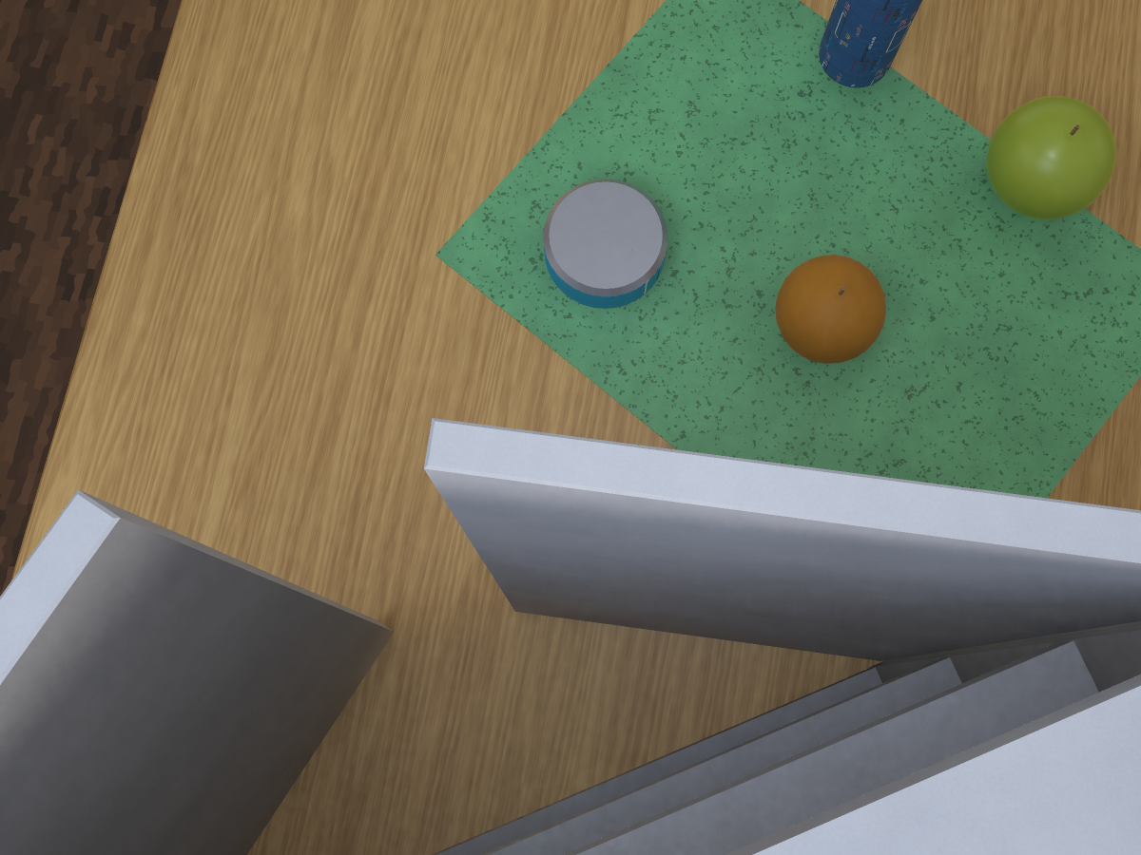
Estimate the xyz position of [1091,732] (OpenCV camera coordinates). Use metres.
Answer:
(0.132, 0.077, 0.320)

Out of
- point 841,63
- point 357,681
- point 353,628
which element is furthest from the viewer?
point 841,63

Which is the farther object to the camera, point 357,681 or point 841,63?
point 841,63

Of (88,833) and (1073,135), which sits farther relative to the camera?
(1073,135)

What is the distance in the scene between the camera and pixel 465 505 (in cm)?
39.3

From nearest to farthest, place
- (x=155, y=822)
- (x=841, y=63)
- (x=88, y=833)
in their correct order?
(x=88, y=833)
(x=155, y=822)
(x=841, y=63)

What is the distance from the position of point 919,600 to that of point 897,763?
63mm

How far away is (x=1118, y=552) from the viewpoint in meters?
0.330

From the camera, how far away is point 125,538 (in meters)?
0.345

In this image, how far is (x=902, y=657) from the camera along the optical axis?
0.787 meters

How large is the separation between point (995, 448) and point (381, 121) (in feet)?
1.609

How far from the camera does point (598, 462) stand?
336mm

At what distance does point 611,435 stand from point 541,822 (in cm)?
25.7

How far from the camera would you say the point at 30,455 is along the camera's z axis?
159.7cm

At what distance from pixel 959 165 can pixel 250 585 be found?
2.087 ft

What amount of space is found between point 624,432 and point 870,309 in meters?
0.183

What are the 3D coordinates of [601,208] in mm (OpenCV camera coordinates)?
(21, -149, 864)

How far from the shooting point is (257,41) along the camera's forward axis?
0.932m

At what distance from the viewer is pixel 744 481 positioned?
0.335 m

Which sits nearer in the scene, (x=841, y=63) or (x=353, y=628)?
(x=353, y=628)

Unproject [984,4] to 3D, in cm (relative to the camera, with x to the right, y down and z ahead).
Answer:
(30.6, -31.3, 93.6)

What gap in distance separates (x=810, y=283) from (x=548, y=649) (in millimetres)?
295

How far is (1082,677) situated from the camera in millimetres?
486
